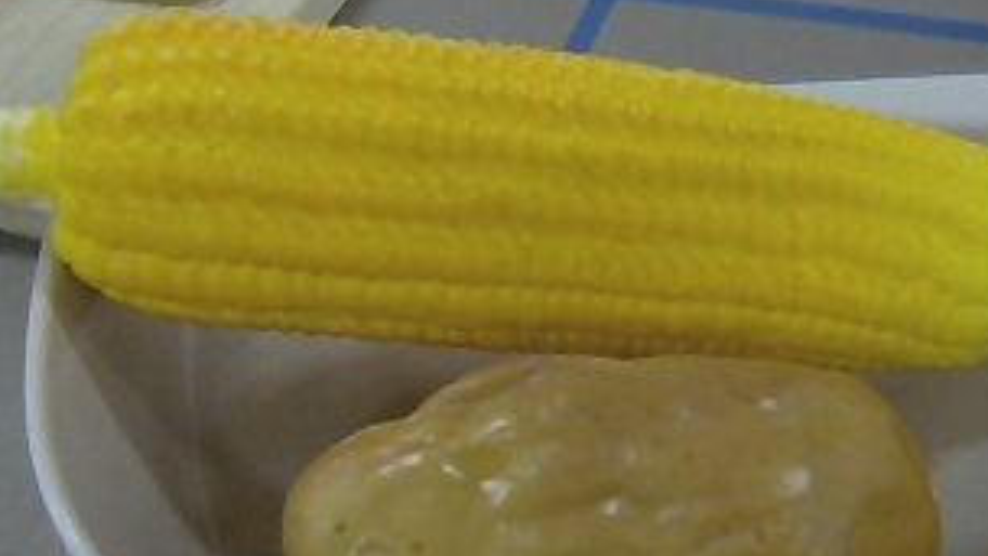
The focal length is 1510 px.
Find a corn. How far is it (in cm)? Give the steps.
Pixel: (537, 193)
Endpoints: (508, 345), (535, 51)
Apparent span = √((535 − 508)² + (345 − 51)²) = 295 px
Physical span ≈ 4.3 cm
Depth = focal length × physical span ÷ apparent span = 1510 × 4.3 ÷ 295 = 22.0 cm
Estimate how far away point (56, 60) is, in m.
0.53
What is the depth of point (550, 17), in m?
0.54
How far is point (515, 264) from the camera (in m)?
0.21
